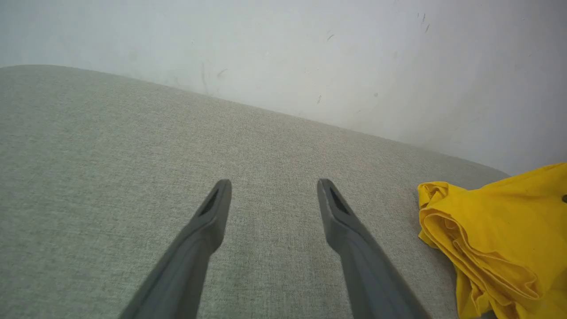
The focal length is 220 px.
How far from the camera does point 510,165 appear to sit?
675 millimetres

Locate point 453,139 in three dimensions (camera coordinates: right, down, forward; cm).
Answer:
(48.4, -3.7, 60.7)

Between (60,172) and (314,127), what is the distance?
307 mm

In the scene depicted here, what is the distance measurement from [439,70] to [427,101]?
0.250 ft

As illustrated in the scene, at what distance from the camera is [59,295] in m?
0.117

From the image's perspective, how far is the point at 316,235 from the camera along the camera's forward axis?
0.189 meters

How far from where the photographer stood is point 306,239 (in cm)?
18.4

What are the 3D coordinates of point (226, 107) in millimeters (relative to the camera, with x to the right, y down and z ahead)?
(-87, -72, 347)

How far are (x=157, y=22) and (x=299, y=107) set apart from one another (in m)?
0.340

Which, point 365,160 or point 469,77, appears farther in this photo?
point 469,77

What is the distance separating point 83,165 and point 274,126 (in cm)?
22.1

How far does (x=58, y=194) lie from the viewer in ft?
0.526

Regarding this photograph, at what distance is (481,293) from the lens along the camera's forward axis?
16.9cm

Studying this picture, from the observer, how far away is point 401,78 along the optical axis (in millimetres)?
496

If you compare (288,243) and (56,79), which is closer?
(288,243)

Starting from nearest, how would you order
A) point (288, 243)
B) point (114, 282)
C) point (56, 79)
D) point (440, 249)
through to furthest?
point (114, 282)
point (288, 243)
point (440, 249)
point (56, 79)

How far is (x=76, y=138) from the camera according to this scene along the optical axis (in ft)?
0.686

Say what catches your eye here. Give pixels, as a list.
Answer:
- garment (500, 239)
